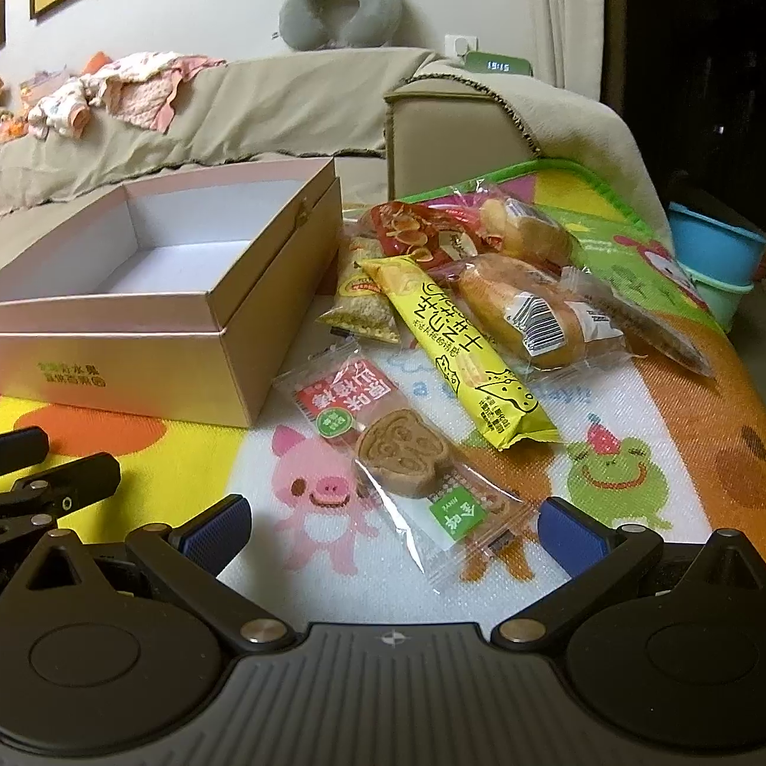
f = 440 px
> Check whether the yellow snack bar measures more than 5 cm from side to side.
No.
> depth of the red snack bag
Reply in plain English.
Approximately 27.4 cm.
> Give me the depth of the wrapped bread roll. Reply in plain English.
I'd say 19.1 cm.
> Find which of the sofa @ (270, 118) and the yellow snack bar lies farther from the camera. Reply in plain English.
the sofa
